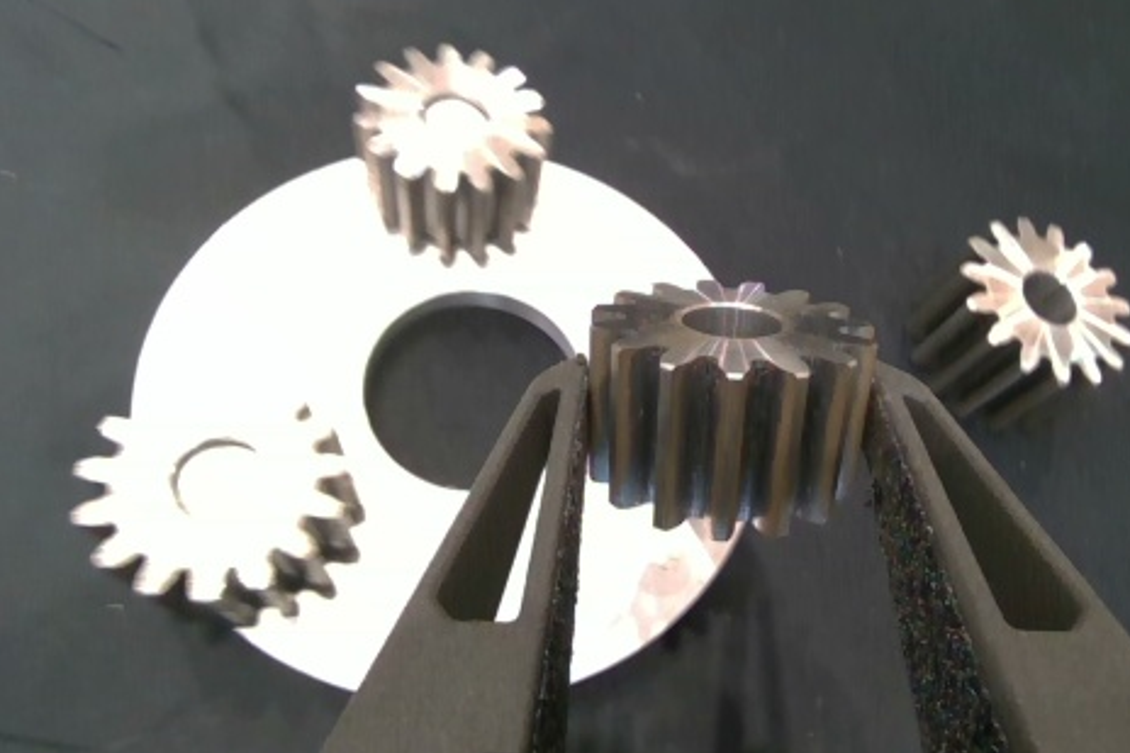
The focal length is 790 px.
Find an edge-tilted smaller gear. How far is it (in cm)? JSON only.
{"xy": [731, 364], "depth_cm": 10.6}
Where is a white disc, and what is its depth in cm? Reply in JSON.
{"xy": [303, 286], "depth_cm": 17.9}
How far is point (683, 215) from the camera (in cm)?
22.3
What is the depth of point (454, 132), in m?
0.169
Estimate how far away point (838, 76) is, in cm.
26.3
